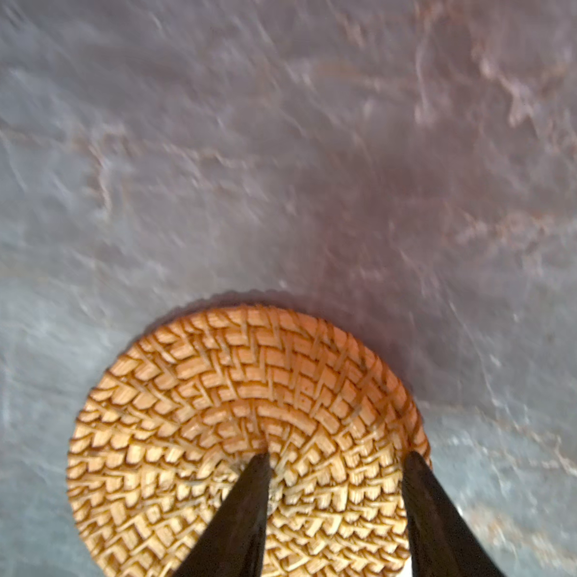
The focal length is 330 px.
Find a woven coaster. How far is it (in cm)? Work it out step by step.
Position in the image: (239, 381)
Opposite edges: (70, 441), (427, 441)
Span in pixels = 427 - 70 = 357 px
True span: about 10.4 cm
Depth = focal length * true span / span in pixels = 330 * 10.4 / 357 = 9.6 cm
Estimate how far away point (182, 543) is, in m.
0.10
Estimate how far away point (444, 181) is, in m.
0.09
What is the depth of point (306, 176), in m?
0.09
